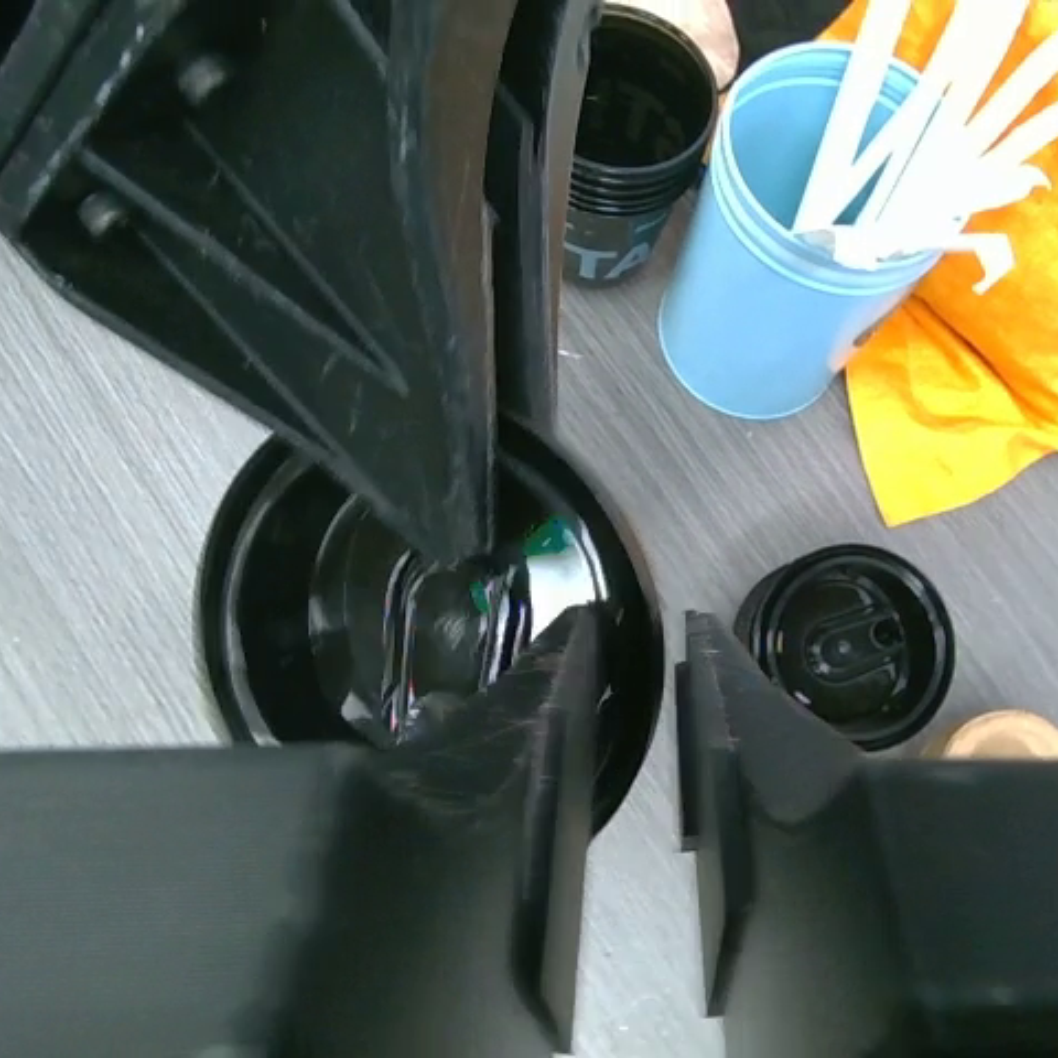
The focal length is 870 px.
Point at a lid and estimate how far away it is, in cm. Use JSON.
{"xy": [847, 627], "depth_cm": 37.9}
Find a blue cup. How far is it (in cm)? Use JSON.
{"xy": [765, 318], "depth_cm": 37.5}
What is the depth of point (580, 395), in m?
0.461
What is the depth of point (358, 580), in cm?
15.6
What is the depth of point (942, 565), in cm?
47.1
